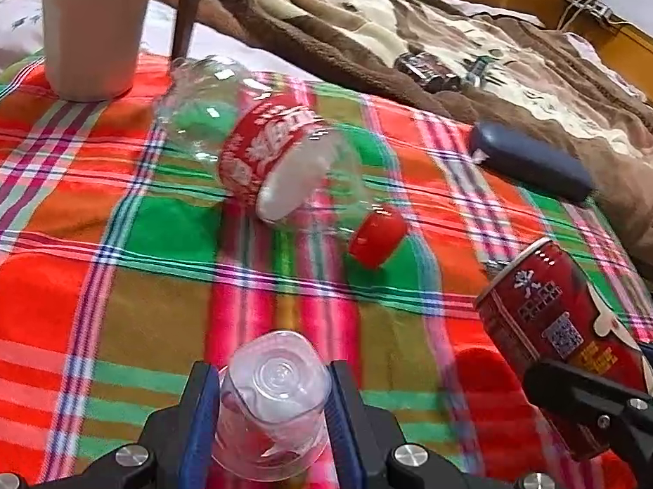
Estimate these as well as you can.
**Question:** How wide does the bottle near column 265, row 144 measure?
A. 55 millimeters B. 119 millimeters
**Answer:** A. 55 millimeters

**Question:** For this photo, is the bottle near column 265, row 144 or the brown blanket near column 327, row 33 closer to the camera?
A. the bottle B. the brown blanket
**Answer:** A. the bottle

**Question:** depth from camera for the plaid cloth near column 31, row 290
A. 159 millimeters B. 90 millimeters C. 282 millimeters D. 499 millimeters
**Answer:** A. 159 millimeters

